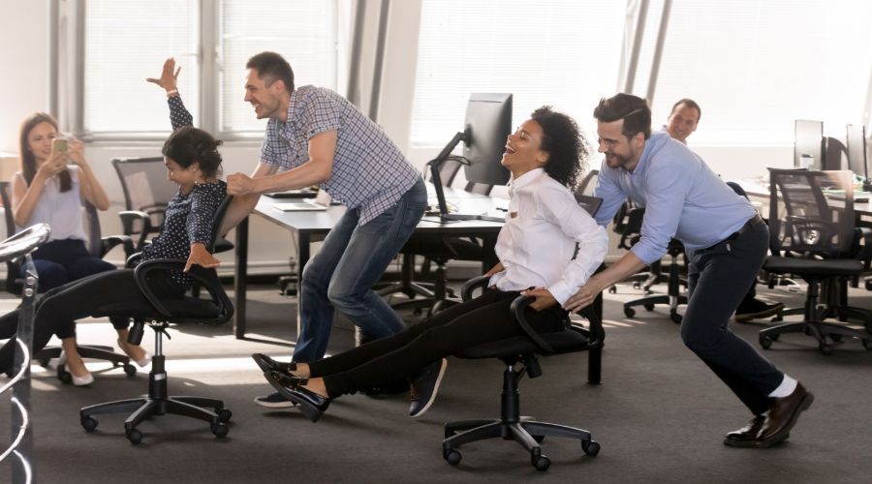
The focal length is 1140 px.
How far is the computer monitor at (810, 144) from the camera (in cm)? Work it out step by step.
Opposite edges: (810, 119), (808, 169)
Real size ≈ 35.8 cm
Apparent size = √((810 − 808)² + (169 − 119)²) = 50 px
Distance from the camera = focal length × real size / apparent size = 1140 × 35.8 / 50 = 816.2 cm
